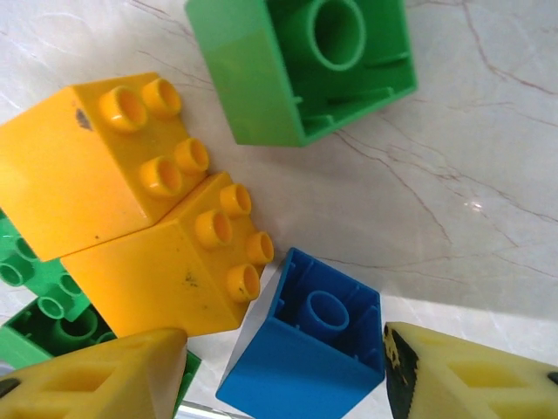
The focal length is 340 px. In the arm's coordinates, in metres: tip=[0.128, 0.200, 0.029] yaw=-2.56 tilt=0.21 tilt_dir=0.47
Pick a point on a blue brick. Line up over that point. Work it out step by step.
Blue brick: at (306, 349)
Where the gripper would land: (280, 339)
Offset right in the picture: about 0.008 m
Offset up in the picture: about 0.007 m, ignoring height (the point only appears below the landing spot because of the viewpoint)
Picture right, in the arm's axes = (cos(yaw), sin(yaw)) = (cos(-2.56), sin(-2.56)) = (-0.836, -0.549)
Picture up, in the arm's axes = (-sin(yaw), cos(yaw)) = (0.549, -0.836)
Move = offset right * picture right + offset up * picture up = 0.008 * (-0.836, -0.549) + 0.007 * (0.549, -0.836) = (-0.003, -0.010) m
New position = tip + move = (0.128, 0.200) + (-0.003, -0.010) = (0.125, 0.190) m
Length of the move = sqrt((-0.003)^2 + (-0.010)^2) = 0.010 m
Lined up already (within 0.02 m)? 0.010 < 0.02, so yes
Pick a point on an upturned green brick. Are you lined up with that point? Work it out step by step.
Upturned green brick: at (297, 61)
Where the gripper would land: (280, 339)
Offset right in the picture: about 0.004 m
Offset up in the picture: about 0.069 m
Picture right, in the arm's axes = (cos(yaw), sin(yaw)) = (cos(-2.56), sin(-2.56)) = (-0.836, -0.549)
Picture up, in the arm's axes = (-sin(yaw), cos(yaw)) = (0.549, -0.836)
Move = offset right * picture right + offset up * picture up = 0.004 * (-0.836, -0.549) + 0.069 * (0.549, -0.836) = (0.035, -0.060) m
New position = tip + move = (0.128, 0.200) + (0.035, -0.060) = (0.163, 0.140) m
Length of the move = sqrt(0.035^2 + (-0.060)^2) = 0.069 m
Lined up (within 0.02 m)? 0.069 >= 0.02, so no
